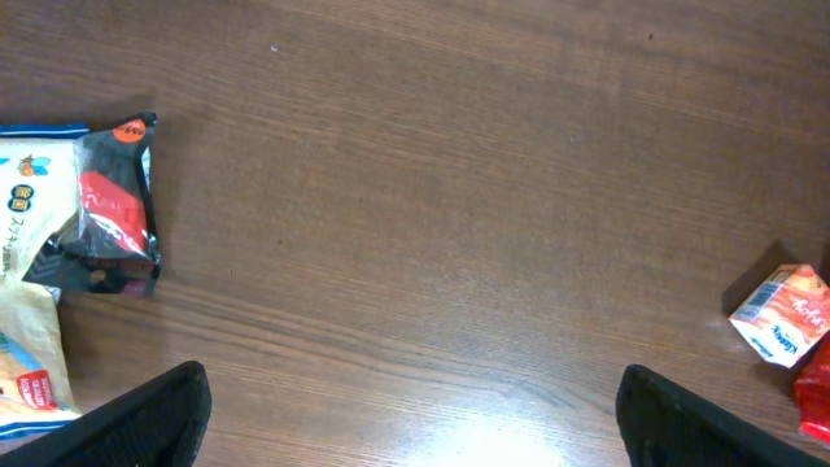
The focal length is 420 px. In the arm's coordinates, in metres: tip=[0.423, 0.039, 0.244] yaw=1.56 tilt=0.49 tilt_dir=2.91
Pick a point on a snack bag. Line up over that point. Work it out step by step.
Snack bag: at (780, 319)
Spot straight below the gripper: (377, 290)
Offset right in the picture ≈ 0.346 m
Offset up in the picture ≈ -0.025 m
Picture right, in the arm's axes = (cos(yaw), sin(yaw)) = (cos(1.56), sin(1.56)) = (0.011, 1.000)
Picture up, in the arm's axes = (-sin(yaw), cos(yaw)) = (-1.000, 0.011)
Move = offset right × picture right + offset up × picture up = 0.346 × (0.011, 1.000) + (-0.025) × (-1.000, 0.011) = (0.029, 0.346) m
Target = tip + move = (0.423, 0.039) + (0.029, 0.346) = (0.452, 0.385) m
Distance to move = √(0.029² + 0.346²) = 0.347 m
Lined up before moving (within 0.02 m)? 0.347 ≥ 0.02, so no
